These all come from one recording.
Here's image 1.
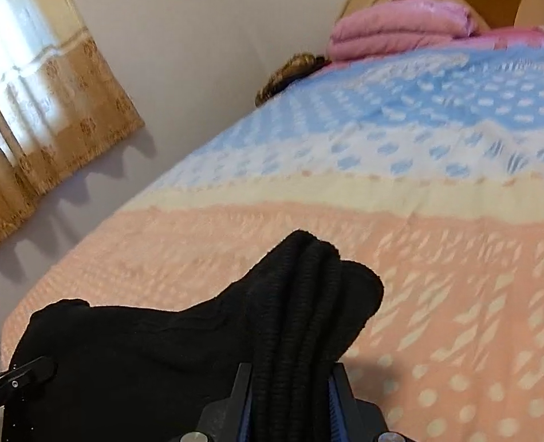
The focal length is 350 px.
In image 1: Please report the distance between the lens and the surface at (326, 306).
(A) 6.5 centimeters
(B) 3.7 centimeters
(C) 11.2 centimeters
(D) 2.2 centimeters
C
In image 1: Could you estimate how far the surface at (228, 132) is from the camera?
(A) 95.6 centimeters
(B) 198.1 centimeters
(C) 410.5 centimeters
A
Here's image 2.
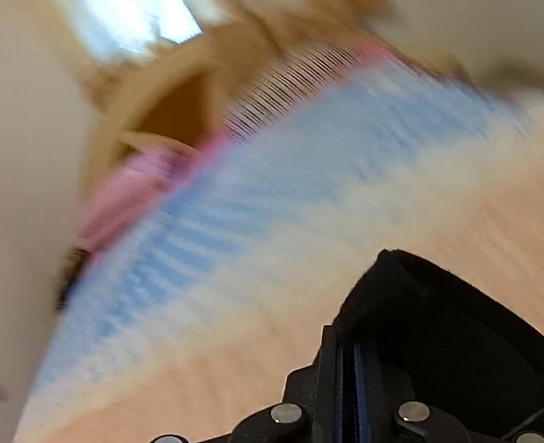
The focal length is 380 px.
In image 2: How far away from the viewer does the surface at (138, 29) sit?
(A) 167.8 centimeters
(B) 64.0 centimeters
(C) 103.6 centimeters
A
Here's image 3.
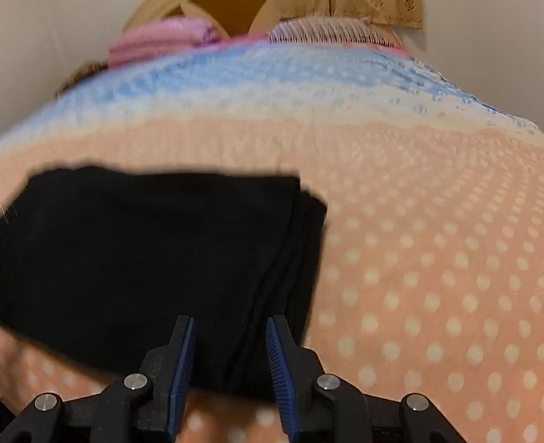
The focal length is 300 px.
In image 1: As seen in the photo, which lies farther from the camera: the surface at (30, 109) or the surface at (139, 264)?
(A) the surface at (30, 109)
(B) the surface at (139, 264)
A
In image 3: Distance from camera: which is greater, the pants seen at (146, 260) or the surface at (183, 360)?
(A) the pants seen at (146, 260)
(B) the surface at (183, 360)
A
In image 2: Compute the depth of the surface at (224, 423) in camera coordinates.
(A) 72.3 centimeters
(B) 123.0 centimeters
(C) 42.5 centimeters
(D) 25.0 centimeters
C
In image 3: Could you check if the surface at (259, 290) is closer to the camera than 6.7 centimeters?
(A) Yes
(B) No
B
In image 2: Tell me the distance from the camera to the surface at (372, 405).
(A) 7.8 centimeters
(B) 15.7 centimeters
A
